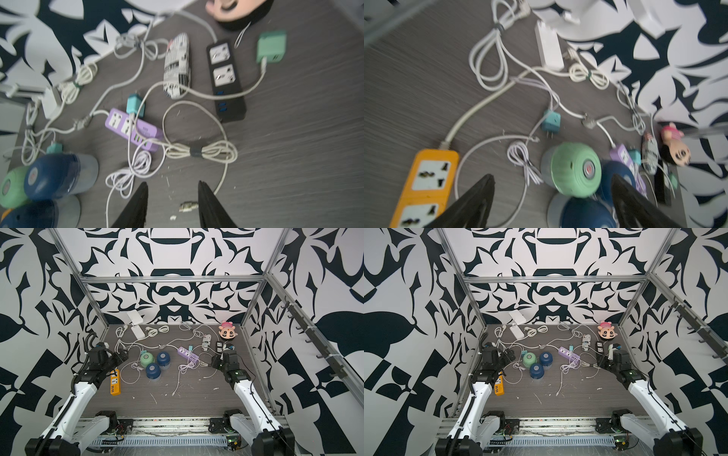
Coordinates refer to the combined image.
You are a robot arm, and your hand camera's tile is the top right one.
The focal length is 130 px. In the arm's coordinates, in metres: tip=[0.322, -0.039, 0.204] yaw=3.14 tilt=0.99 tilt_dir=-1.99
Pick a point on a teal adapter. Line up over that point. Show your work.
Teal adapter: pixel (550, 121)
Spot straight below the gripper: (498, 174)
Error right in the picture ≈ 0.100 m
Error up in the picture ≈ 0.106 m
Picture right, in the arm's axes = (cos(yaw), sin(yaw)) = (cos(3.14), sin(3.14)) = (-1.000, 0.002)
Picture up, in the arm's axes = (-sin(yaw), cos(yaw)) = (-0.002, -1.000)
Move = error right · picture right + error up · picture up = 0.100 · (-1.000, 0.002) + 0.106 · (-0.002, -1.000) = (-0.100, -0.106) m
Goal = tip + move = (0.322, -0.039) + (-0.100, -0.106) = (0.222, -0.145) m
Distance to move = √((-0.100)² + (-0.106)²) = 0.146 m
Lined up already (within 0.02 m)? 0.146 ≥ 0.02, so no
